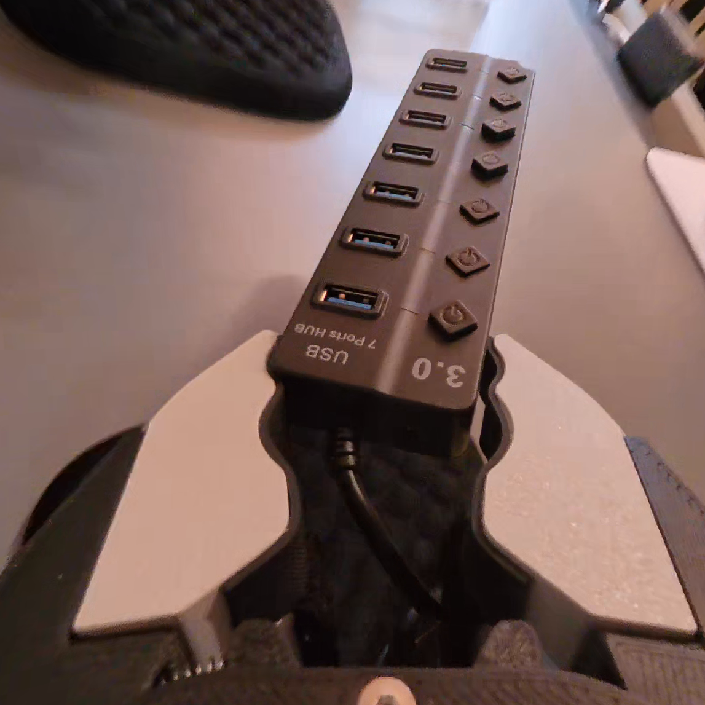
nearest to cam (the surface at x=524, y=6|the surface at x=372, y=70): surface at x=372, y=70
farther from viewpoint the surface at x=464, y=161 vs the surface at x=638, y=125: surface at x=638, y=125
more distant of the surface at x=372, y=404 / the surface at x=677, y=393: surface at x=677, y=393
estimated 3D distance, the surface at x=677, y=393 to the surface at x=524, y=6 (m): 0.429
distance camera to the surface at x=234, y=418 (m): 0.096
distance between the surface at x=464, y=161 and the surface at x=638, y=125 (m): 0.496
